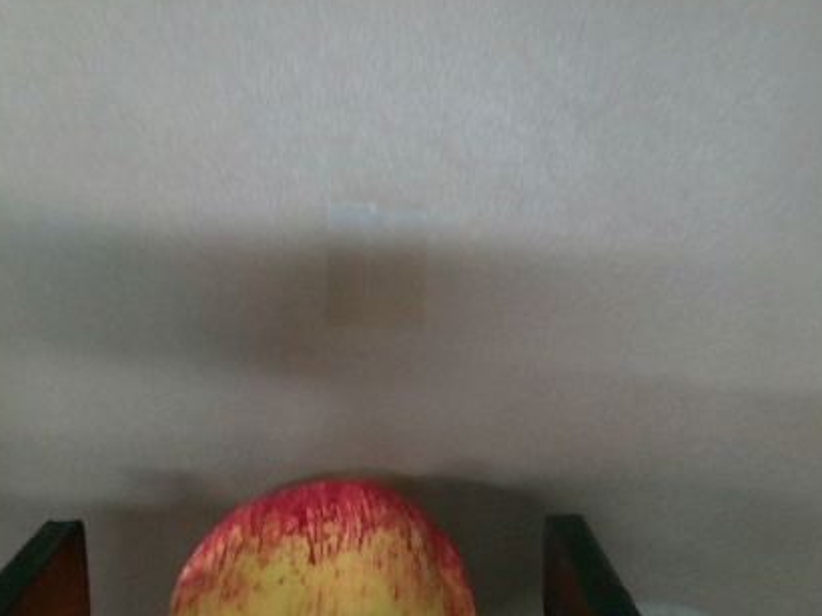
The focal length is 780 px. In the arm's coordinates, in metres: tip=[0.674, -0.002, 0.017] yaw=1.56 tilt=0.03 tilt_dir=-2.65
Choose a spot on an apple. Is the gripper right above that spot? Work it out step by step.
Apple: at (315, 604)
Going straight down, the gripper lands at: (320, 535)
Error right in the picture ~ 0.000 m
Error up in the picture ~ -0.002 m
Picture right, in the arm's axes = (cos(yaw), sin(yaw)) = (cos(1.56), sin(1.56)) = (0.011, 1.000)
Picture up, in the arm's axes = (-sin(yaw), cos(yaw)) = (-1.000, 0.011)
Move = error right * picture right + error up * picture up = 0.000 * (0.011, 1.000) + (-0.002) * (-1.000, 0.011) = (0.002, 0.000) m
New position = tip + move = (0.674, -0.002) + (0.002, 0.000) = (0.676, -0.002) m
Length of the move = sqrt(0.002**2 + 0.000**2) = 0.002 m
Lined up (within 0.02 m)? 0.002 < 0.02, so yes
